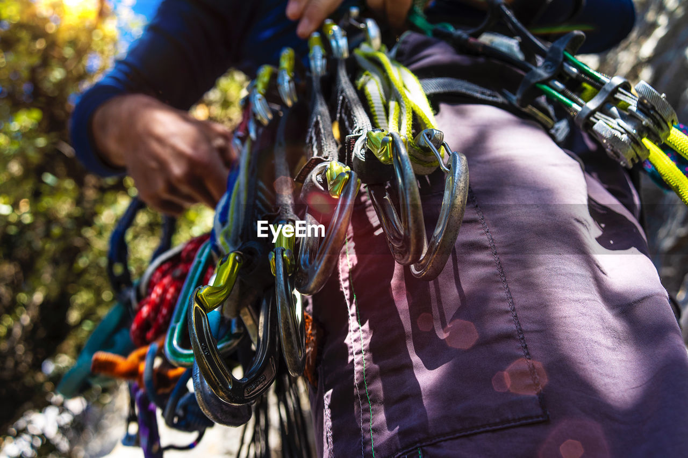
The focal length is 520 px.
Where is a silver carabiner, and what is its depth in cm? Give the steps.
Location: (446, 209)
Edges: (434, 278), (442, 133)
Size in pixels = √((442 − 434)² + (278 − 133)²) = 145 px
Actual size ≈ 8.6 cm
Distance from the camera = focal length × actual size / size in pixels = 520 × 8.6 / 145 = 30.8 cm
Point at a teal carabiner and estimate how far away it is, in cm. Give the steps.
Location: (182, 311)
Edges: (185, 366), (206, 242)
Size in pixels = √((206 − 185)² + (366 − 242)²) = 126 px
Actual size ≈ 10.4 cm
Distance from the camera = focal length × actual size / size in pixels = 520 × 10.4 / 126 = 42.9 cm
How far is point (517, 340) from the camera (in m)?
0.319
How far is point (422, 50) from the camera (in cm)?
52.2
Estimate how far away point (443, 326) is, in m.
0.336
